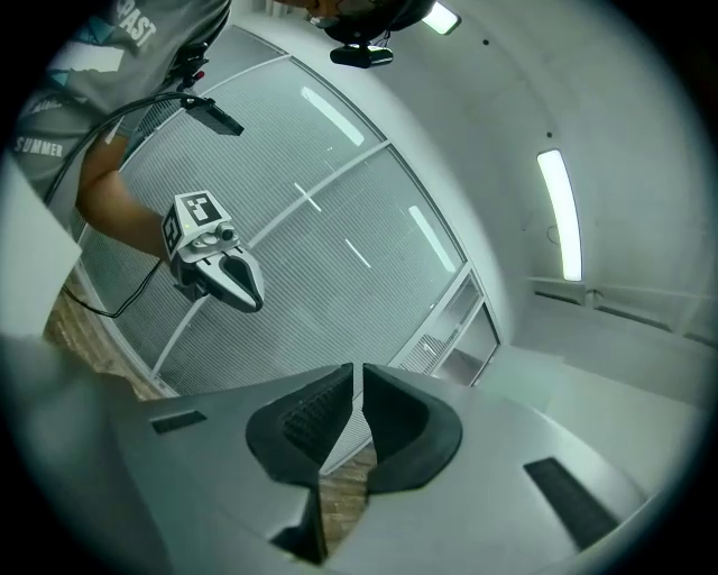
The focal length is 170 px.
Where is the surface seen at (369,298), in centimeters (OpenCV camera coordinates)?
(6.8, 9.4, 115.2)

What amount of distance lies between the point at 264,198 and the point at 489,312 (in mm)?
2426

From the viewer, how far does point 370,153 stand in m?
1.049

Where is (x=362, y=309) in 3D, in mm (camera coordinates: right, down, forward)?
(22, 170, 1142)

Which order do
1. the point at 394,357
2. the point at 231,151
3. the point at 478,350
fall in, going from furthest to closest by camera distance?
the point at 478,350, the point at 394,357, the point at 231,151

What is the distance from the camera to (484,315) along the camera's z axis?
5.742 ft

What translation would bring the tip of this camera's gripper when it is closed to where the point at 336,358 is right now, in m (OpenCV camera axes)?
(-0.155, 0.457, 0.994)

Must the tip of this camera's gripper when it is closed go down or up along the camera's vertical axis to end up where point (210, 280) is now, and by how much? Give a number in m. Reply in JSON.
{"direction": "up", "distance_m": 0.059}

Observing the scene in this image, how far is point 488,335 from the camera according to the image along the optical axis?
6.138 ft

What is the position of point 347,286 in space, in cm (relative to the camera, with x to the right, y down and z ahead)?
(-8.1, 1.6, 109.0)

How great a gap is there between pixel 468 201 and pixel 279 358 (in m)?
2.107

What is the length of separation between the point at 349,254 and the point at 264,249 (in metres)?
0.518

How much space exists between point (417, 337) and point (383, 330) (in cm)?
33.3

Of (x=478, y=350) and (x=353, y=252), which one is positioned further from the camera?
(x=478, y=350)

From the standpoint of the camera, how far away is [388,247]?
1173 mm

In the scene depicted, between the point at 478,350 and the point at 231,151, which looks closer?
the point at 231,151

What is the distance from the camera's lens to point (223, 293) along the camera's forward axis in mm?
201

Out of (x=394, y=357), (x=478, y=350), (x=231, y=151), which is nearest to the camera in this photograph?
(x=231, y=151)

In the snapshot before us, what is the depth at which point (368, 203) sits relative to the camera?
1.091 metres

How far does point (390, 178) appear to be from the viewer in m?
1.131

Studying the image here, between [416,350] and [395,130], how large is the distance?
184.4cm

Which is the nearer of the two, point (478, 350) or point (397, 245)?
point (397, 245)

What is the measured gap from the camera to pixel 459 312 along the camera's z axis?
1511mm

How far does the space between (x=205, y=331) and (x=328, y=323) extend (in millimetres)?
781

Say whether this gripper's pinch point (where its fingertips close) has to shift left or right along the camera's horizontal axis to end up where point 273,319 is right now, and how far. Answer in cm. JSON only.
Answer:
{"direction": "left", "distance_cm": 51.4}

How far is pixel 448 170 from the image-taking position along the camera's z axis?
1292mm

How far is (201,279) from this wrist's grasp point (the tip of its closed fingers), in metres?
0.241
